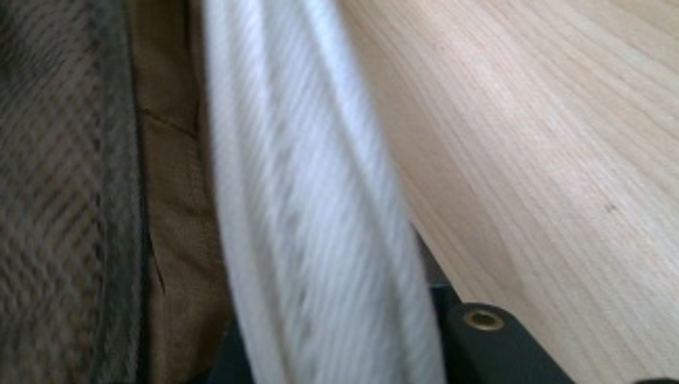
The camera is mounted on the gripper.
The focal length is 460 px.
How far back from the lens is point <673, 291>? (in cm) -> approximately 13.2 cm
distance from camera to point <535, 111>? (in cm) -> approximately 16.0 cm
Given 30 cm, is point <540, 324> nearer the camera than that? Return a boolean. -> true
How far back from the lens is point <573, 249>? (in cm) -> approximately 14.1 cm
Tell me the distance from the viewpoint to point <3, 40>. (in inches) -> approximately 4.9 in
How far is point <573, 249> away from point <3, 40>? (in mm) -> approximately 179 mm
